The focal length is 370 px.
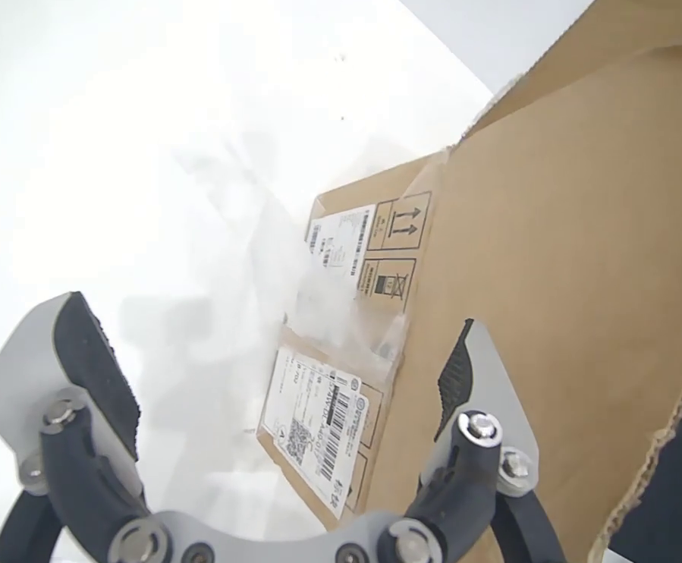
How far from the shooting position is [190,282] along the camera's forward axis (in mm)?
289

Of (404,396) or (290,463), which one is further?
(290,463)

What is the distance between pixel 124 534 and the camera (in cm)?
5.3

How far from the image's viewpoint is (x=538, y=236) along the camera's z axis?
15.6cm

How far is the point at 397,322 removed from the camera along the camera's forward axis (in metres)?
0.21

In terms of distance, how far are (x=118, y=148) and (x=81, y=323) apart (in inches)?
8.82

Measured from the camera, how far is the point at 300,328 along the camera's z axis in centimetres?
29.4

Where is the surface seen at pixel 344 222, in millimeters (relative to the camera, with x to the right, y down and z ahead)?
(2, -44, 281)

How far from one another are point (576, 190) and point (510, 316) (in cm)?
5.2

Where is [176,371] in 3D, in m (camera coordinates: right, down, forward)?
(-0.138, 0.076, 0.286)

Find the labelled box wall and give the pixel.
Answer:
[567, 296]

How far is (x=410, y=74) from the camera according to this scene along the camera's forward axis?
0.39 meters

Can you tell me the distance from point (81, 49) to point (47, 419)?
0.29m

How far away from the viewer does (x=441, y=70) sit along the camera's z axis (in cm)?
41.4

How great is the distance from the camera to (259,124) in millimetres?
312

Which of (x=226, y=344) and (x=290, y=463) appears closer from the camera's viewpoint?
(x=290, y=463)

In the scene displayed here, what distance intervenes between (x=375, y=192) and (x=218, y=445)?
0.829ft

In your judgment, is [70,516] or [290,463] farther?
[290,463]
